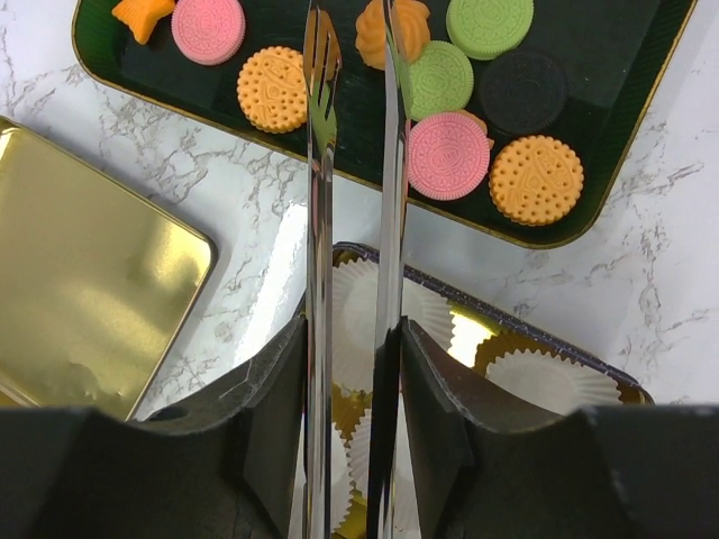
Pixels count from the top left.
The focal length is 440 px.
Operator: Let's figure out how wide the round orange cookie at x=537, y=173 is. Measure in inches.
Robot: 1.9 in.
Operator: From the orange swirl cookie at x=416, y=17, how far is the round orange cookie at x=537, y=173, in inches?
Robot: 4.1 in.
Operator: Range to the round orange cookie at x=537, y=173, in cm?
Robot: 23.1 cm.
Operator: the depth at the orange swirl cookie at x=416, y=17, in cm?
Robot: 23.1 cm.
